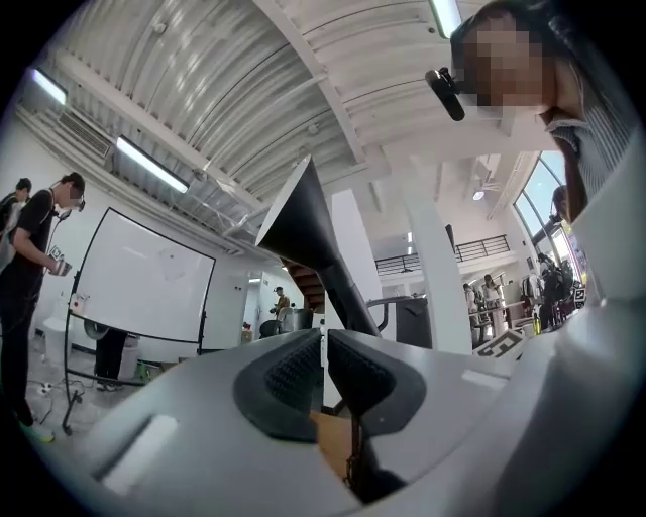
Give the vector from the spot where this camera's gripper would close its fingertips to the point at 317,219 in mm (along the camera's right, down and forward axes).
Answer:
(-13, -97, 65)

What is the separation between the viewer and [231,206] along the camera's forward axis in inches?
95.49

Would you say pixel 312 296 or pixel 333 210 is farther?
pixel 312 296

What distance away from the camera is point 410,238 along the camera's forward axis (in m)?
7.051

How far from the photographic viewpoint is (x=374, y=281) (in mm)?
3481

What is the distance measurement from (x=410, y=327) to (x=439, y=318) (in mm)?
469

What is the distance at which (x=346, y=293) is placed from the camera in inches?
8.20

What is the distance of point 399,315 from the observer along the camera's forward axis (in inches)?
49.01

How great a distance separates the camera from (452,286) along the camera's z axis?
30.32 inches

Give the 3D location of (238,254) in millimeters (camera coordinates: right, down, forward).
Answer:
(-2123, -60, 3614)

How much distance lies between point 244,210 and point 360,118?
2.315 m

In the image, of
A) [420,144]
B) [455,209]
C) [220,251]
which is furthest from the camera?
[455,209]

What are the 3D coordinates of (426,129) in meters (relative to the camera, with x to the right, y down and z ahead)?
(1.161, -1.420, 1.196)

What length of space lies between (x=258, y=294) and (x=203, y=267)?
240.0cm

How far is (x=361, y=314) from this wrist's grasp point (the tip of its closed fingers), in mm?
111

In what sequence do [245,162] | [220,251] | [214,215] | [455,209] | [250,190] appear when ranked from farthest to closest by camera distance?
1. [455,209]
2. [220,251]
3. [214,215]
4. [250,190]
5. [245,162]

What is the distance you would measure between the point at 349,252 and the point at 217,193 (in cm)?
231.7

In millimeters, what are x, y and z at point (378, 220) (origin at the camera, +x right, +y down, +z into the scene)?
(2238, -1468, 5799)

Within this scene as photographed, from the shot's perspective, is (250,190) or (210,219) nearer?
(250,190)

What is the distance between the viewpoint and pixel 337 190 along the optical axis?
183.3 centimetres

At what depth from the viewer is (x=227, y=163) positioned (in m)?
1.658

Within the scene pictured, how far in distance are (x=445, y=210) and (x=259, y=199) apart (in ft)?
26.242

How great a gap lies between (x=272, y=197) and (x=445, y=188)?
748.5cm

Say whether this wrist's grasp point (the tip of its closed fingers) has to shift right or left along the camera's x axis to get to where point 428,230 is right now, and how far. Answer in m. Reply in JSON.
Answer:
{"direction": "right", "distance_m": 0.758}

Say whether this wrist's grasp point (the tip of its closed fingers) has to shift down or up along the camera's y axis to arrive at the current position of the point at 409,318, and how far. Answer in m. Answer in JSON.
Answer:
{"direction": "down", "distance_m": 0.486}

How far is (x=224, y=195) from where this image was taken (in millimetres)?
2177

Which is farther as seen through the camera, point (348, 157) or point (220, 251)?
point (220, 251)
